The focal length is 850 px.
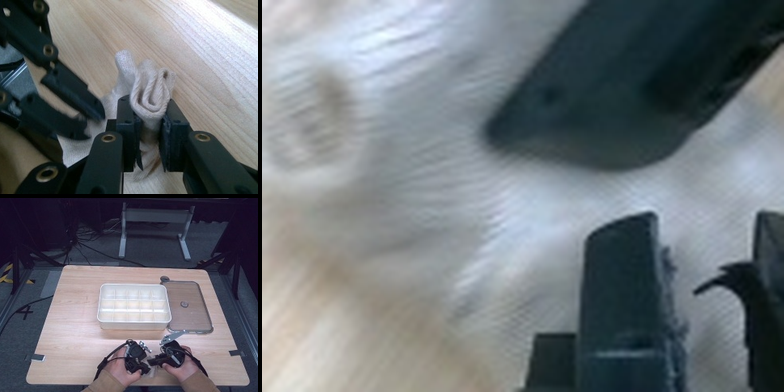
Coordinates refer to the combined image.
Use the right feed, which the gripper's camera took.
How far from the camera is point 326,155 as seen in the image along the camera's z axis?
0.11 m

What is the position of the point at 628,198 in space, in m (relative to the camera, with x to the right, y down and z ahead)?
(0.015, 0.000, 0.120)

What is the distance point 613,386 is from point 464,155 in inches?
2.14

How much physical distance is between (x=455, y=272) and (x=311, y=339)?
2.3 cm

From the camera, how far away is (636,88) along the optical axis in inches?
4.33

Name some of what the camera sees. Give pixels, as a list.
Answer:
- cloth (385,150)

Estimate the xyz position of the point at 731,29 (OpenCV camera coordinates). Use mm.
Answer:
(25, -20, 104)

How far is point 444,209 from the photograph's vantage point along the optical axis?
117 mm

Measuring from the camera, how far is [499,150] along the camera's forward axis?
11.7 cm

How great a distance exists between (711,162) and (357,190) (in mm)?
53

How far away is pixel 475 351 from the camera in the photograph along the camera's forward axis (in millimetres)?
123

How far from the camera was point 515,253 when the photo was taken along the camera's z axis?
0.385 ft

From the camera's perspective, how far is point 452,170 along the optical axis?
0.378ft

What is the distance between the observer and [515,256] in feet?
0.38
